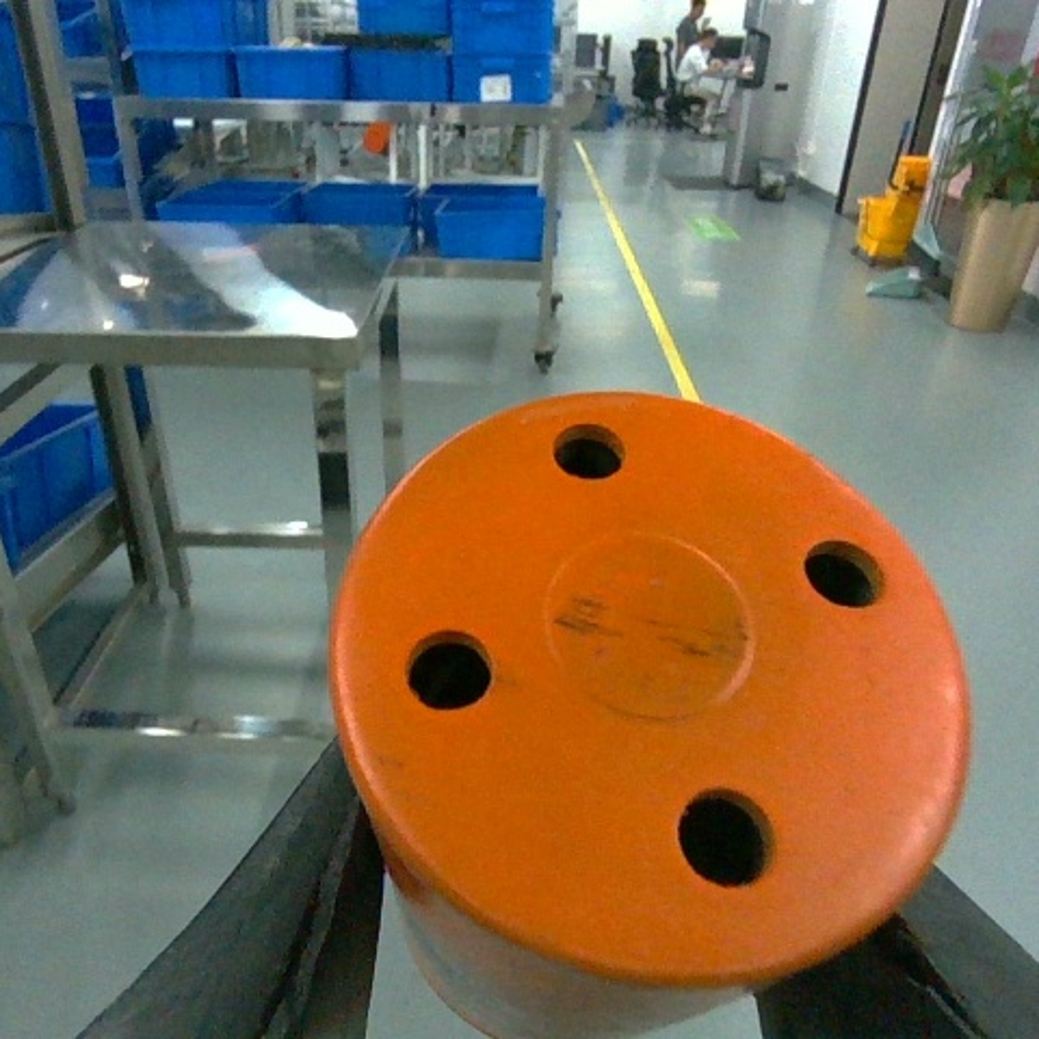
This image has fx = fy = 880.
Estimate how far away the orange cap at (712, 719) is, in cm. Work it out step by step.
Real size ~ 4.9 cm
Opposite edges: (351, 559), (948, 824)
Size in pixels = sqrt((948 - 351)**2 + (824 - 559)**2) = 653 px
Depth = focal length * real size / size in pixels = 880 * 4.9 / 653 = 6.6 cm
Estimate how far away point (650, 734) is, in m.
0.063
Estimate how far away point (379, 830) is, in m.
0.066
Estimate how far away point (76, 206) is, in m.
1.430
